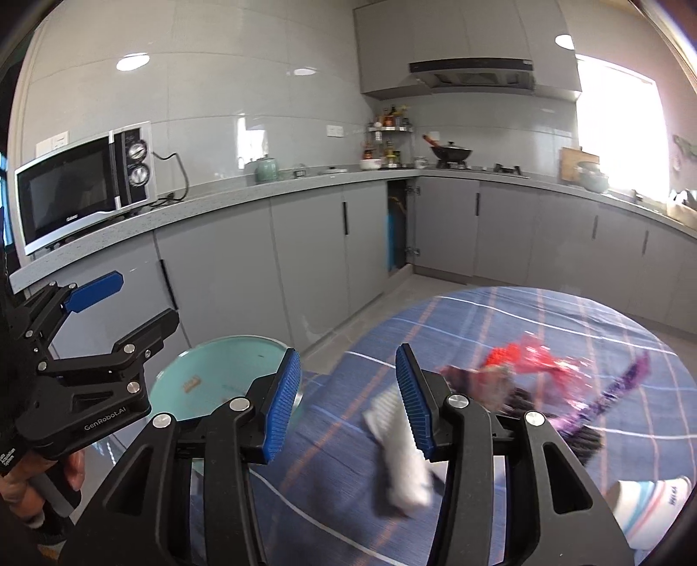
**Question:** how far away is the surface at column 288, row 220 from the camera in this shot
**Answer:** 91.7cm

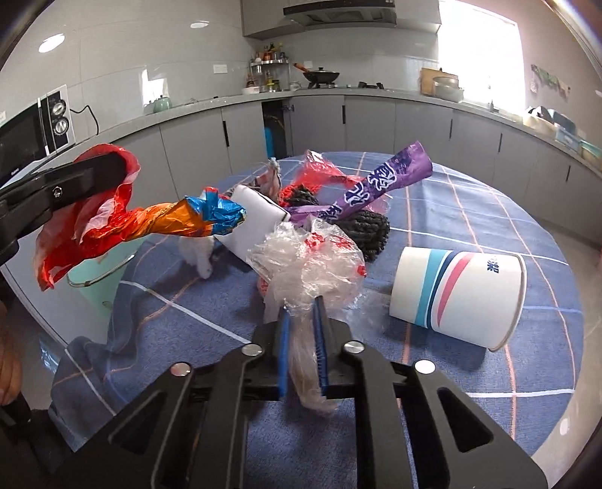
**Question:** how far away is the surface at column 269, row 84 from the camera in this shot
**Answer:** 190.7cm

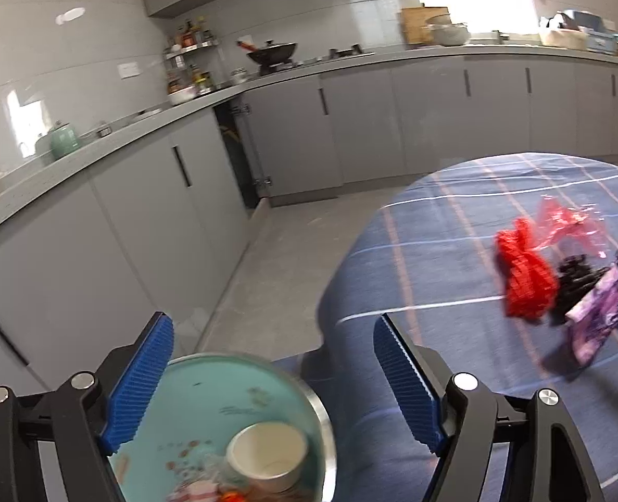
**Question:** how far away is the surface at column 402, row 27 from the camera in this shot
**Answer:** 174.4cm

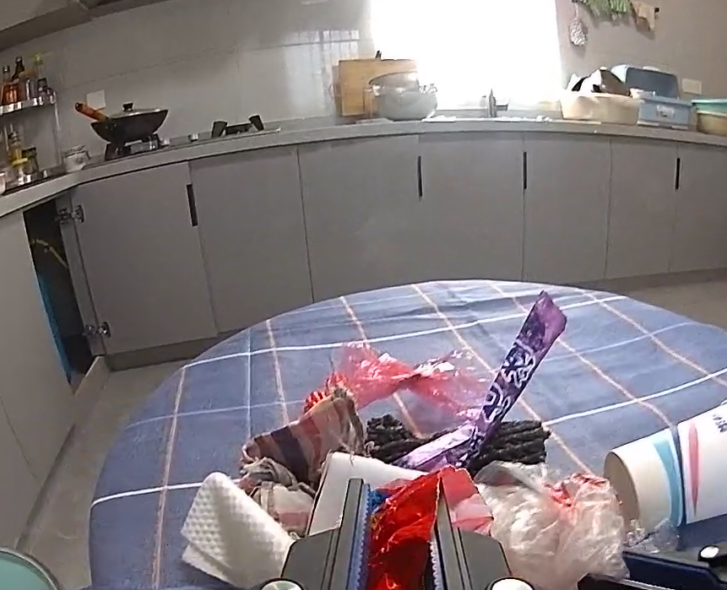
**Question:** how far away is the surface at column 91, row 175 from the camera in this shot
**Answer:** 164.2cm

